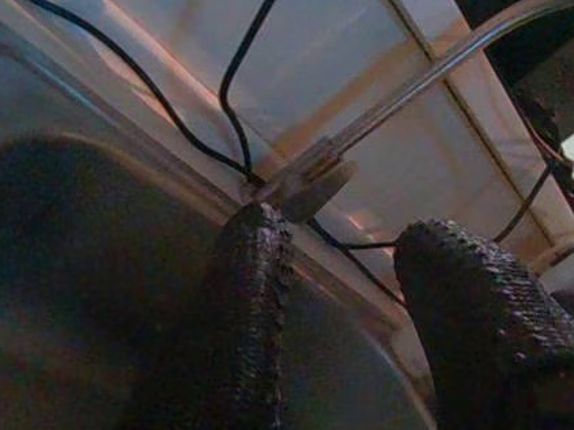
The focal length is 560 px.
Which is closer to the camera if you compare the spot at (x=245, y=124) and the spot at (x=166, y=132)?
The spot at (x=166, y=132)
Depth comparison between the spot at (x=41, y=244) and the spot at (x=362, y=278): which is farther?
The spot at (x=362, y=278)
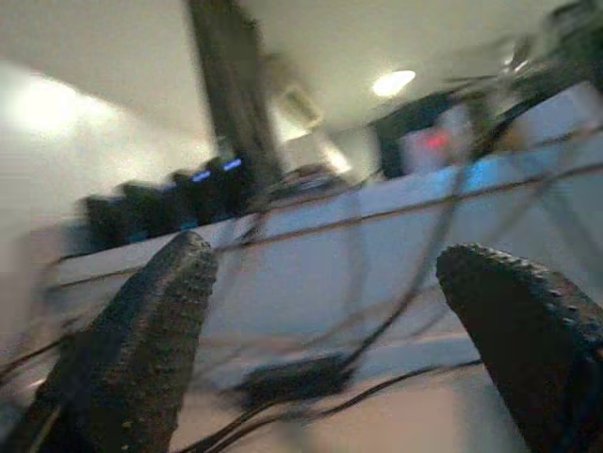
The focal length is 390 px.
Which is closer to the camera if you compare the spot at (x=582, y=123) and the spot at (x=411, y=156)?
The spot at (x=582, y=123)
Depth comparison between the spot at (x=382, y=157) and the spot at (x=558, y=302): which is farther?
The spot at (x=382, y=157)
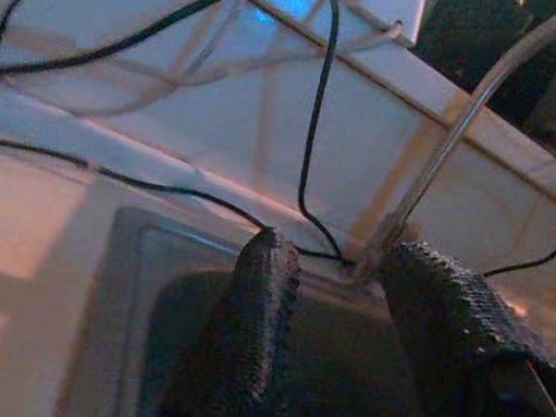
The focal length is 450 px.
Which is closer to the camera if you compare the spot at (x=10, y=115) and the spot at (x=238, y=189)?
The spot at (x=10, y=115)
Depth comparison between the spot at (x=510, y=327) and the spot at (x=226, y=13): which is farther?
The spot at (x=226, y=13)
